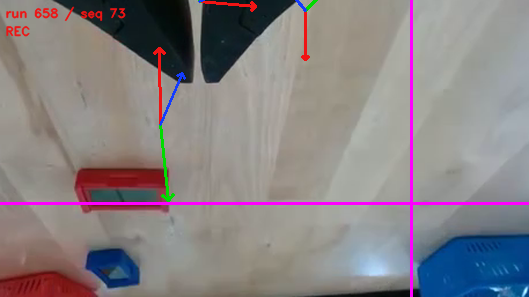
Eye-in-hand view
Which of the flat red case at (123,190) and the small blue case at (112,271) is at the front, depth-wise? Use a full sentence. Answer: Looking at the flat red case at (123,190) and the small blue case at (112,271), what sits nearer the lens is the flat red case.
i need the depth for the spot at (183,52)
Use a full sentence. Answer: The camera is separated from the spot at (183,52) by 8.6 centimetres.
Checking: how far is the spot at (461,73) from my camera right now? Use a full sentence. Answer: From the viewpoint of this photo, the spot at (461,73) is 22.2 centimetres away.
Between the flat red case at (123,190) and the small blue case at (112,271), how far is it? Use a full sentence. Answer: The vector from the small blue case at (112,271) to the flat red case at (123,190) has a length of 15.8 centimetres.
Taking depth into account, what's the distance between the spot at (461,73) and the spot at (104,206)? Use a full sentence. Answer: The actual distance between the spot at (461,73) and the spot at (104,206) is close to 24.7 centimetres.
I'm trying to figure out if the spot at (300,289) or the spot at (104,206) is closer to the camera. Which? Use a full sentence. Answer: Looking at the spot at (300,289) and the spot at (104,206), what sits nearer the lens is the spot at (104,206).
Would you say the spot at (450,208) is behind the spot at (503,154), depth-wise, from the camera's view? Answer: Yes.
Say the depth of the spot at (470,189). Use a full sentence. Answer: The distance between the lens and the spot at (470,189) is 34.1 centimetres.
